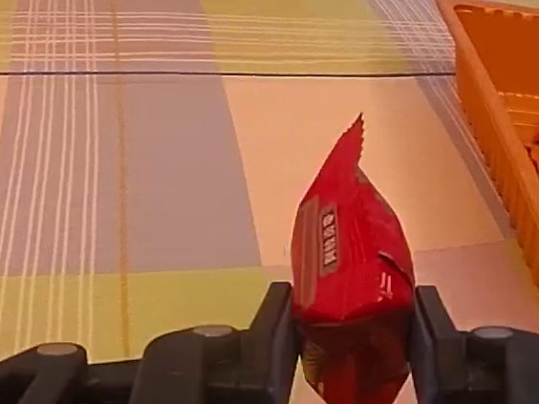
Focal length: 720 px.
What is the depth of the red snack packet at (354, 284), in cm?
13.4
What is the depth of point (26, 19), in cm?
49.2
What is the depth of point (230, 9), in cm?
56.9
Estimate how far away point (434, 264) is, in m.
0.39
